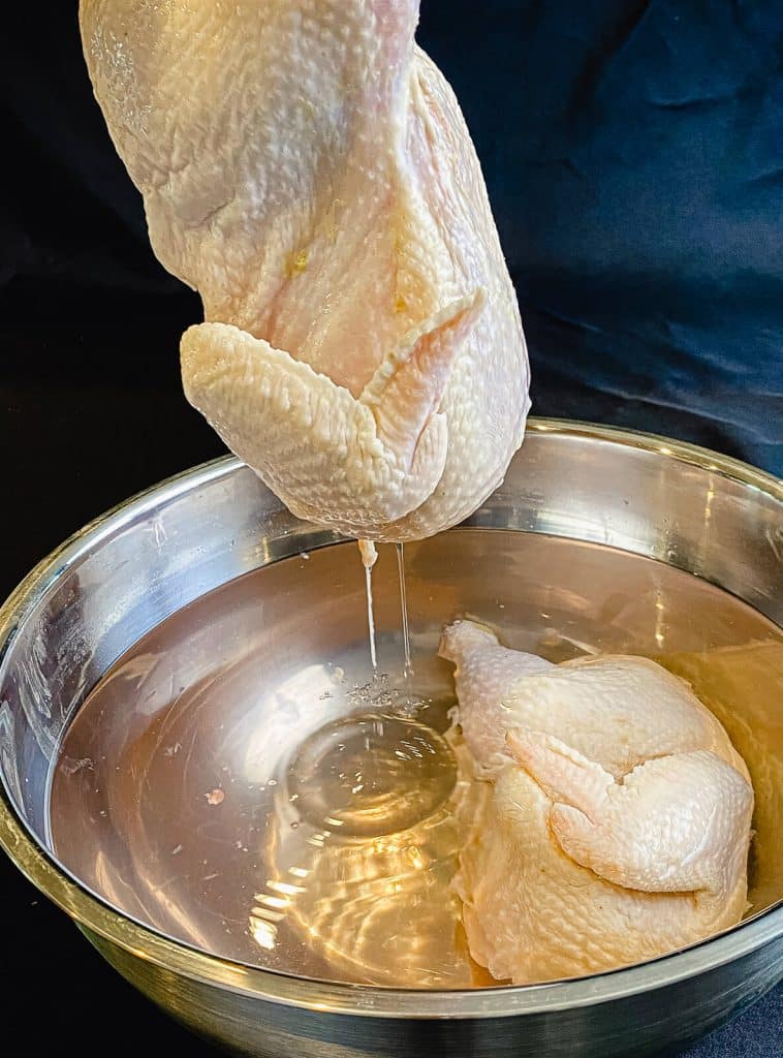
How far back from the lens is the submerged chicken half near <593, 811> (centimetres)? Around 91.1 centimetres.
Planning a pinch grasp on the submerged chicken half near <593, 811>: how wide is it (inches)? Around 5.8 inches.
